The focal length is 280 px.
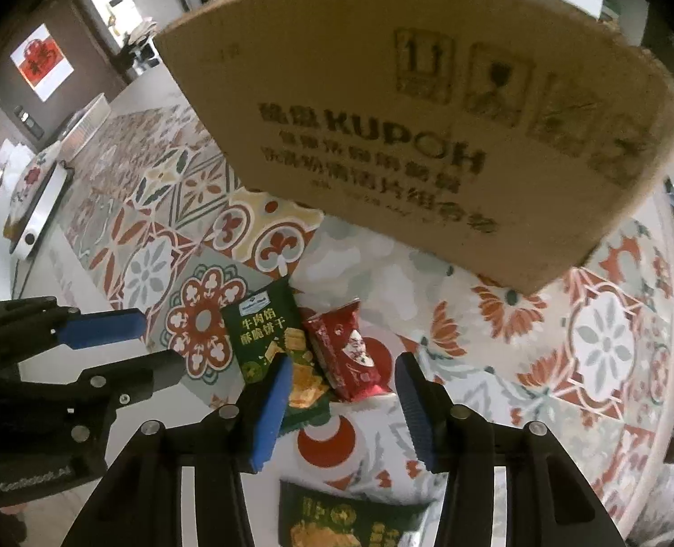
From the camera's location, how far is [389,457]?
12.6cm

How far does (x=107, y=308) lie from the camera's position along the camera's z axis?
0.205 meters

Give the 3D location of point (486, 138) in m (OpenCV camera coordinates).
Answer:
(0.047, -0.043, 0.071)

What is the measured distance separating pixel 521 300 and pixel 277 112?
0.172 m

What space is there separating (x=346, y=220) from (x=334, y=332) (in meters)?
0.080

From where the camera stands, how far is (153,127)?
336mm

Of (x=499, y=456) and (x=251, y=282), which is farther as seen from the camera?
(x=251, y=282)

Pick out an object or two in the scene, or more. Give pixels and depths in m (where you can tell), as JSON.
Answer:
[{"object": "dark green cracker packet", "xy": [268, 331], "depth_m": 0.155}, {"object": "plate", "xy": [30, 182]}, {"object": "red snack packet", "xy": [347, 353], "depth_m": 0.135}, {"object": "brown cardboard box", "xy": [407, 133], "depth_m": 0.088}]

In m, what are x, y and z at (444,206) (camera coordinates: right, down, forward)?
(0.048, -0.030, 0.114)

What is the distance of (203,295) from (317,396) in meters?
0.112

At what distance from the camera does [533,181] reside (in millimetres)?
73

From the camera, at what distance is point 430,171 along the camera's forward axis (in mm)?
100

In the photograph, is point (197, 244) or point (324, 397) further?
point (197, 244)

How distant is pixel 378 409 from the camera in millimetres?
138

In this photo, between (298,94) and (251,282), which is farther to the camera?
(251,282)

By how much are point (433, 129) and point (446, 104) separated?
0.49 inches

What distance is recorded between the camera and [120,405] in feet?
0.242

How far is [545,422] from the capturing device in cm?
11.2
